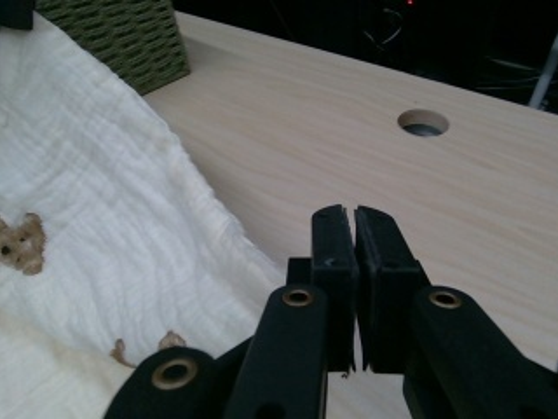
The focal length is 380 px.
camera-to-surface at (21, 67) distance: 24.4 cm
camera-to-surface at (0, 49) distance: 24.5 cm
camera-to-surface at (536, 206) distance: 26.8 cm
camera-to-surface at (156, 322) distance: 18.9 cm
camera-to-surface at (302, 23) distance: 140.3 cm
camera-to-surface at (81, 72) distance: 23.0 cm
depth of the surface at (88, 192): 23.5 cm
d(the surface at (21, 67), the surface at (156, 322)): 18.0 cm
